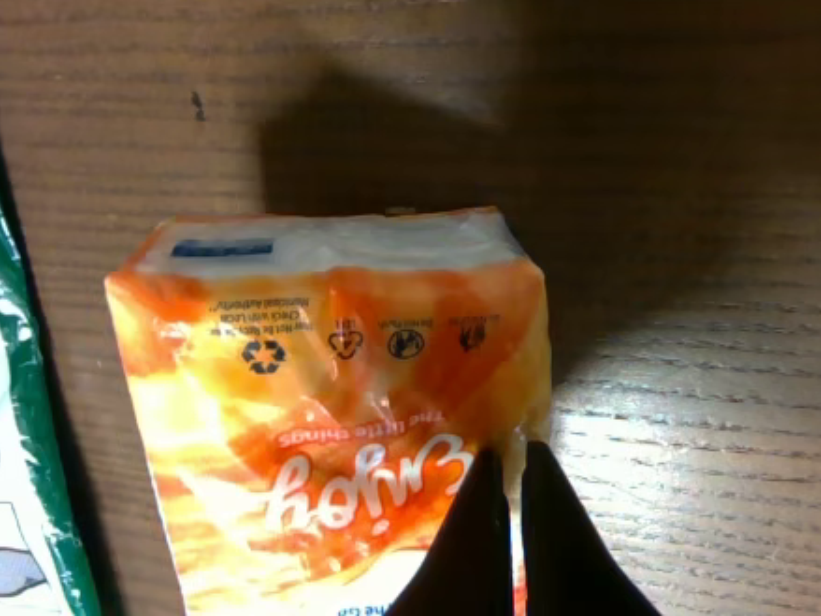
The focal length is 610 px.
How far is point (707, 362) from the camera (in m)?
0.099
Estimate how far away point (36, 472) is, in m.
0.131
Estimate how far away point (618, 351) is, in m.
0.102
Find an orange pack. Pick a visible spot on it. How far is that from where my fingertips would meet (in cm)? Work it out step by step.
Where the fingertips would meet: at (498, 499), depth ≈ 9.5 cm
Orange pack: at (337, 347), depth ≈ 8.0 cm
Forward = object depth − fingertip depth = 8.0 − 9.5 = -1.5 cm
Right of the fingertips ≈ -2.1 cm
Down from the fingertips ≈ -2.6 cm
Straight-line distance = √(forward² + right² + down²) = √((-1.5)² + (-2.1)² + (-2.6)²) = 3.7 cm
